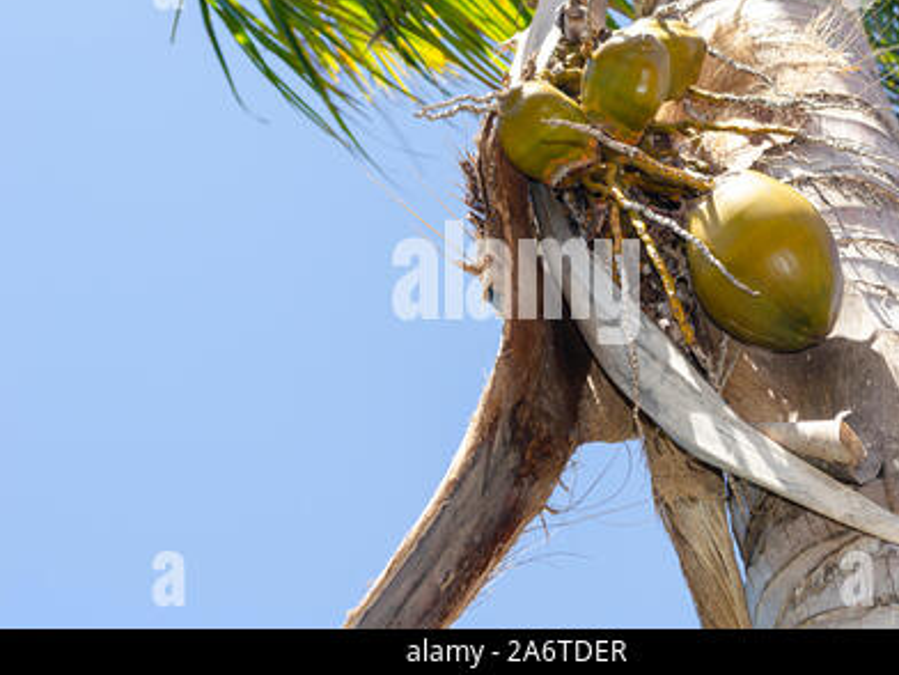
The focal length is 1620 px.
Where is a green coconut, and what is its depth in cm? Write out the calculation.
Pixel: (764, 262)
Edge pixels: (723, 177), (806, 347)
Apparent span = √((806 − 723)² + (347 − 177)²) = 189 px
Actual span ≈ 23.0 cm
Depth = focal length × actual span / apparent span = 1620 × 23.0 / 189 = 197.1 cm
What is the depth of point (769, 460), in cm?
184.2
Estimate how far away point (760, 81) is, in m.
2.262
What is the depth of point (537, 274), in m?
2.137
